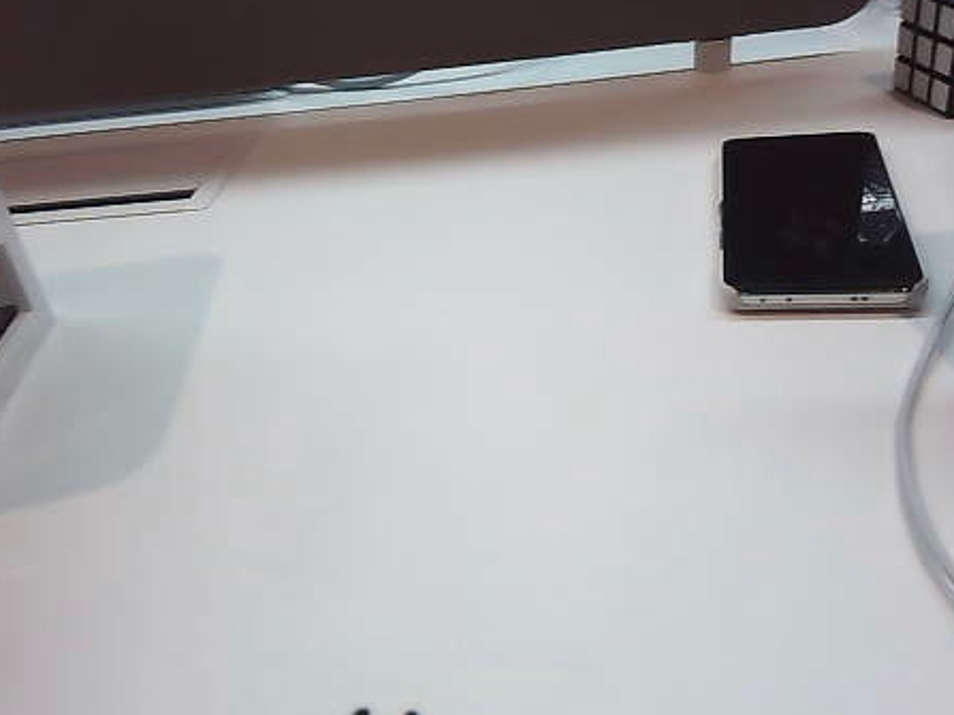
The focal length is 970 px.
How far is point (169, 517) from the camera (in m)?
0.33
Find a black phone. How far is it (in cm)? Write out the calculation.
Pixel: (818, 218)
Edge pixels: (720, 223), (905, 223)
Size in the image = 905 - 720 = 185 px
True size ~ 7.6 cm
Depth = focal length * true size / size in the image = 970 * 7.6 / 185 = 39.8 cm
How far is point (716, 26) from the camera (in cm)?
61.4
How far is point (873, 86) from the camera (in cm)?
57.9
